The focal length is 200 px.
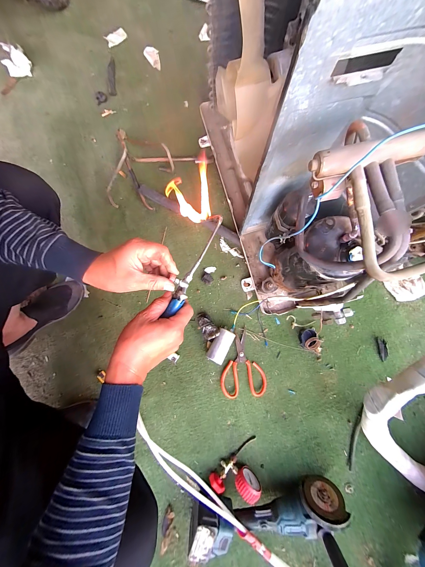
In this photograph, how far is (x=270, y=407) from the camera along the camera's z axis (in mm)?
576

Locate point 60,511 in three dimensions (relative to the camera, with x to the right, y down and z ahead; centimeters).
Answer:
(-16.0, 24.0, 21.0)

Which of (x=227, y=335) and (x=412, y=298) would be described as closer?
(x=227, y=335)

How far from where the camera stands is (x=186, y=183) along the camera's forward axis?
0.721 m

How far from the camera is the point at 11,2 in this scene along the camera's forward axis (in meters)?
0.910

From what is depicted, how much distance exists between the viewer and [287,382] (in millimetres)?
586

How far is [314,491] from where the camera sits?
0.501m

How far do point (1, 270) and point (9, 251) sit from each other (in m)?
0.242

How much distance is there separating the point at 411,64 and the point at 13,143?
1175 millimetres

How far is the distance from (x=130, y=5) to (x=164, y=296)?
147.1 centimetres

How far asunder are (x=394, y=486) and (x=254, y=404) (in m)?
0.419

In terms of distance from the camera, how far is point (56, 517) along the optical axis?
208 mm

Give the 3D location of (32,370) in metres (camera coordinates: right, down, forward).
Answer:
(-0.556, 0.268, 0.616)

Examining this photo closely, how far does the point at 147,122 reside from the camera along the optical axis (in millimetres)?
766

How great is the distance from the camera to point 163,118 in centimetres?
74.7

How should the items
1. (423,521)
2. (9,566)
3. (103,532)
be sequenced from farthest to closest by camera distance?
(423,521)
(9,566)
(103,532)

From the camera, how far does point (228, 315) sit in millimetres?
621

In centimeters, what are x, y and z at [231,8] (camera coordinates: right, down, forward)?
(4.4, -64.9, 47.1)

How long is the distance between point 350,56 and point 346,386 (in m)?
0.700

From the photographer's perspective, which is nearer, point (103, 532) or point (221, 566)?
point (103, 532)

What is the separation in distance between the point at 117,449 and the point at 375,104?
0.544 metres

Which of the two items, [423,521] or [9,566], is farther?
[423,521]

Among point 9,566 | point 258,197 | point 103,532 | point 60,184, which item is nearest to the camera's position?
point 103,532
